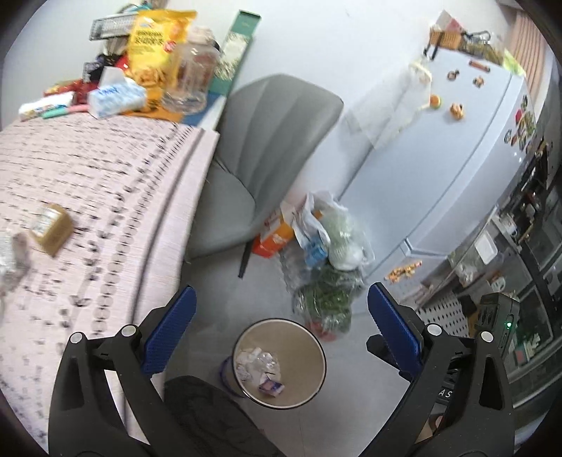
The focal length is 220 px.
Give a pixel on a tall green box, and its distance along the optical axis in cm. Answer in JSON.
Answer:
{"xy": [235, 49], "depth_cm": 57.2}

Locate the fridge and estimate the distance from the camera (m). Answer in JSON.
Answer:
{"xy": [457, 158], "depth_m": 0.545}

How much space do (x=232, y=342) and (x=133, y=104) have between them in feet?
2.965

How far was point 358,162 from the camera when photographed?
106.2 centimetres

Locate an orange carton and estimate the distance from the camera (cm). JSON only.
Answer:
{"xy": [278, 239], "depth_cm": 109.5}

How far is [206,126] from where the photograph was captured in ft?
1.412

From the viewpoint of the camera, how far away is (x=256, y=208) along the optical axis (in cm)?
73.1

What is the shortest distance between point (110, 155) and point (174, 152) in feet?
0.365

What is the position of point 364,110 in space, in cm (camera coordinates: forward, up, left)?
(82.7, 51.7, -38.1)

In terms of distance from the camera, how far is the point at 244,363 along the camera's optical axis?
575 mm

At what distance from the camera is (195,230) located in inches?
23.40

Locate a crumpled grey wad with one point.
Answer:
[16,260]

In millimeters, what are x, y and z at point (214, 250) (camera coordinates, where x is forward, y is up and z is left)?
(614, -75, 193)

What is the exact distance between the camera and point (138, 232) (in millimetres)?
190

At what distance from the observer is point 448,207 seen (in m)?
0.587

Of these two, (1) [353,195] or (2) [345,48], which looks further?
(1) [353,195]

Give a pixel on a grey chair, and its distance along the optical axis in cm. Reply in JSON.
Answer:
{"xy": [267, 151], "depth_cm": 73.5}

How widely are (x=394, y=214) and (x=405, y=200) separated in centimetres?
7.7

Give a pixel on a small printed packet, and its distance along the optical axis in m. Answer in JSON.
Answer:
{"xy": [271, 387], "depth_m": 0.535}

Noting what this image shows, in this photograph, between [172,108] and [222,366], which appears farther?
[222,366]

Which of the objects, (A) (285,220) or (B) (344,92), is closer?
(B) (344,92)

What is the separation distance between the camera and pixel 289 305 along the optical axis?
104.9 cm

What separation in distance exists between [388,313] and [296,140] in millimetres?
576
